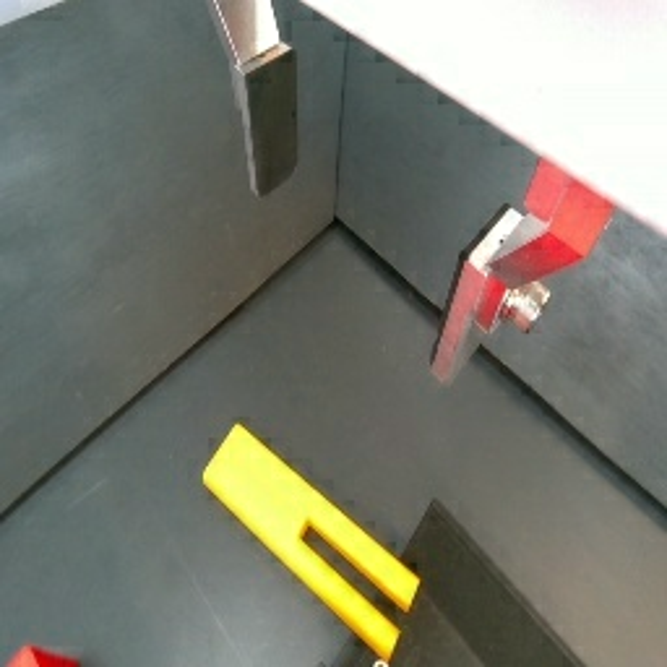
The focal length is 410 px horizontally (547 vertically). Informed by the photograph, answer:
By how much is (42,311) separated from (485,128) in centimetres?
36.0

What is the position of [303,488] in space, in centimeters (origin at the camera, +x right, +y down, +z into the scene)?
(-1.5, 7.7, 27.6)

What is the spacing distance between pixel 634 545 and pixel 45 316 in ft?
1.399

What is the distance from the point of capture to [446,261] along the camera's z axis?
14.05 inches

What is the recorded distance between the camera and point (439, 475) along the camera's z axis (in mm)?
298

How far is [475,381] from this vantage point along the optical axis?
13.19 inches

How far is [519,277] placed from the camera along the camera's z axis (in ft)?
0.339

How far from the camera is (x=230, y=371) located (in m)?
0.341

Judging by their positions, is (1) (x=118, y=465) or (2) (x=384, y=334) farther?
(2) (x=384, y=334)

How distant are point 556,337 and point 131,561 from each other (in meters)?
0.331

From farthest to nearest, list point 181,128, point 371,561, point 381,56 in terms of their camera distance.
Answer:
point 381,56, point 181,128, point 371,561

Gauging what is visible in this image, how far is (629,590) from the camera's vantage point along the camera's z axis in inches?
10.32

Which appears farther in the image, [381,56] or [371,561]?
[381,56]

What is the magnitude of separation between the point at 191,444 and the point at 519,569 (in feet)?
0.791

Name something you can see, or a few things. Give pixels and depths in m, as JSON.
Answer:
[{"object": "peg", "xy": [256, 483], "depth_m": 0.279}]

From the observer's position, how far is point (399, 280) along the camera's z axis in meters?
0.387

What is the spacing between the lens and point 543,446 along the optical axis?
0.308m

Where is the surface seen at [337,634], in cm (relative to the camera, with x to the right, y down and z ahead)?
(0.7, 13.9, 25.2)
